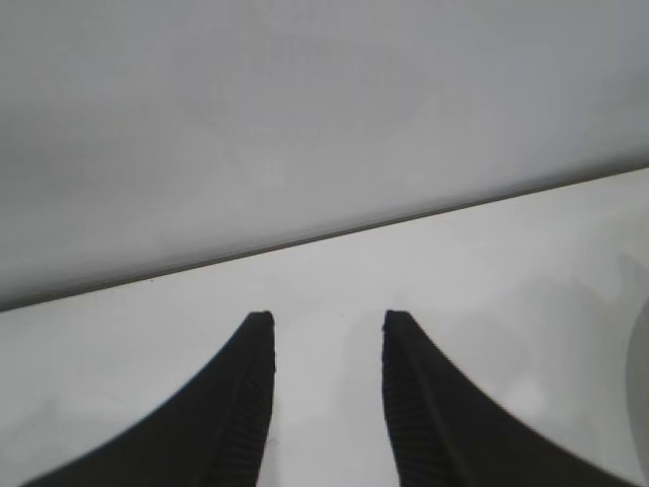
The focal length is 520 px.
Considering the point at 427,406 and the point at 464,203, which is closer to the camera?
the point at 427,406

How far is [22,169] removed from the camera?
0.648ft

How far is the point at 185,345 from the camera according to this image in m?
0.26

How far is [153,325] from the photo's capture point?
0.26 meters

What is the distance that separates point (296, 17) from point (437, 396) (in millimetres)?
153

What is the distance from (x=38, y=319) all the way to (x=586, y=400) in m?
0.29

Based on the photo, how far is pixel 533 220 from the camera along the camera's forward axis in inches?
14.14

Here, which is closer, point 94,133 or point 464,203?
point 94,133

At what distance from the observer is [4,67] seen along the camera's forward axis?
0.547ft

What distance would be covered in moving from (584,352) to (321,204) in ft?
0.59

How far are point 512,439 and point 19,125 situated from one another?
7.28 inches

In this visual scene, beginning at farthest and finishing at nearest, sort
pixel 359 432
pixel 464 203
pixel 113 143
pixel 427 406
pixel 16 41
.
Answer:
pixel 464 203, pixel 359 432, pixel 113 143, pixel 16 41, pixel 427 406

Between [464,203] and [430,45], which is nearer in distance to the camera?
[430,45]

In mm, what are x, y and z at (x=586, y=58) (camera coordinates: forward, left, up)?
(285, -138, 93)

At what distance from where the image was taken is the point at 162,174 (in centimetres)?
22.9

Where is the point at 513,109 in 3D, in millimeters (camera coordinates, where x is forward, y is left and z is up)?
(296, -103, 68)

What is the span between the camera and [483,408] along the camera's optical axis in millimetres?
82

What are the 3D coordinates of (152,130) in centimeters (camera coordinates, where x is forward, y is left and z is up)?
(20.8, 7.1, 3.9)

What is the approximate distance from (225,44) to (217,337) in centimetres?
14.3

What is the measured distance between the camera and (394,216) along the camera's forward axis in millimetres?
345

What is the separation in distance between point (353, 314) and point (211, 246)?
0.284ft

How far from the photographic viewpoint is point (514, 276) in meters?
0.33

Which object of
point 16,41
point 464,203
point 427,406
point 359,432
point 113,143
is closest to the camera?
point 427,406
